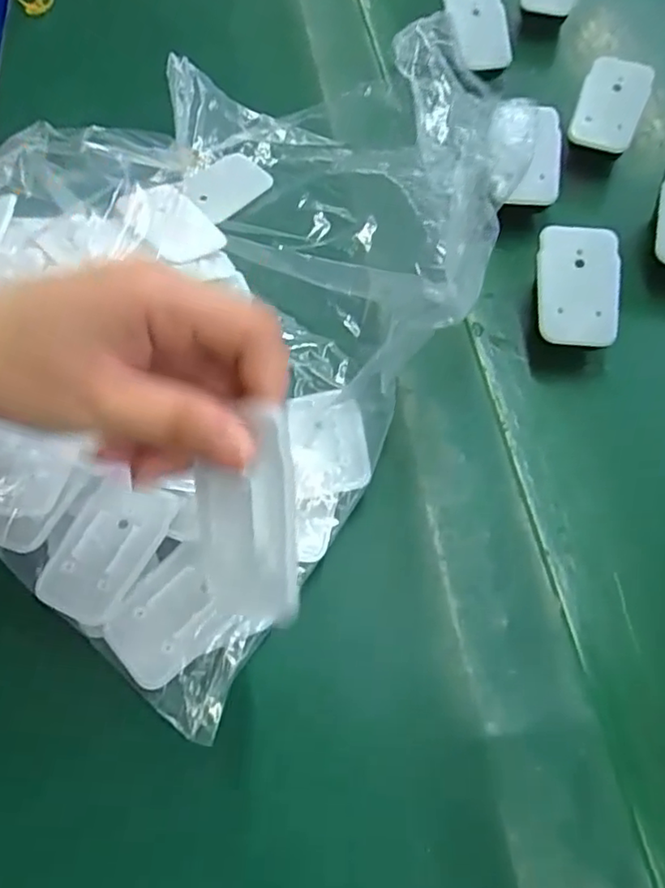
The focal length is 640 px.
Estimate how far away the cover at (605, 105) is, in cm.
41.8
